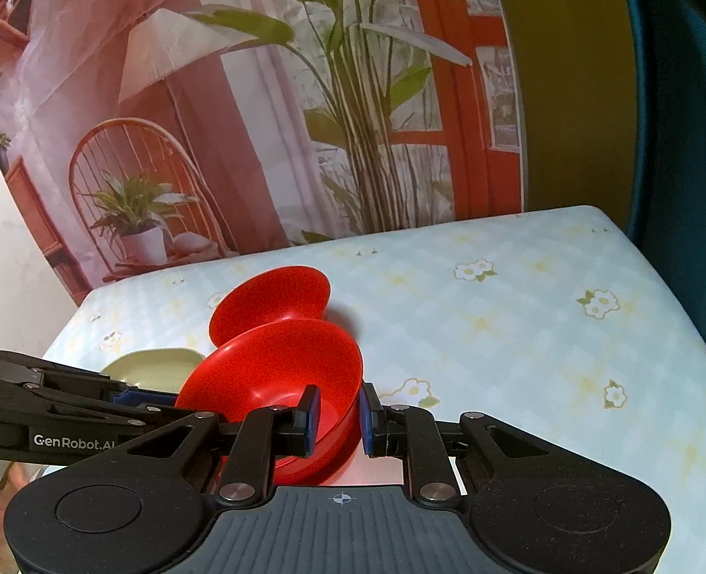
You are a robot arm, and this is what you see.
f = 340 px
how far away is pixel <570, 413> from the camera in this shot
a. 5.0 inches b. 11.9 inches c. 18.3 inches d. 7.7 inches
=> d
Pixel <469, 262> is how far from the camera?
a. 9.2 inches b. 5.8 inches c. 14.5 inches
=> c
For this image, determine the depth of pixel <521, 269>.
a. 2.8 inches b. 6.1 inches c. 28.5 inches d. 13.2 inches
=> d
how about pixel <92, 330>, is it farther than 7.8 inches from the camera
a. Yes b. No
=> a
